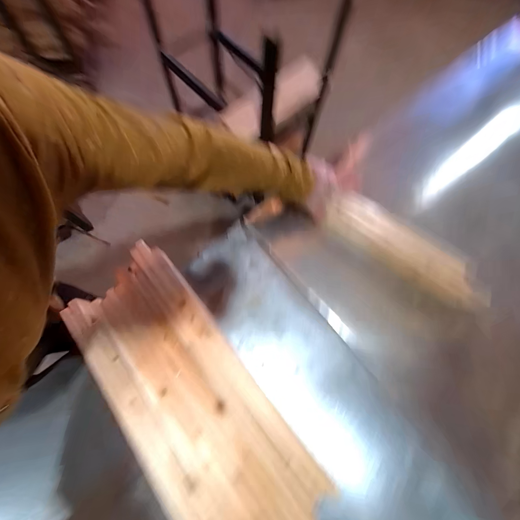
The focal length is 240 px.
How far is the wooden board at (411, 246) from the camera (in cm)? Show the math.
Opposite edges: (328, 202), (486, 304)
Actual size ≈ 38.3 cm
Size in the image = √((486 − 328)² + (304 − 202)²) = 188 px
Distance = focal length × actual size / size in the image = 240 × 38.3 / 188 = 48.9 cm
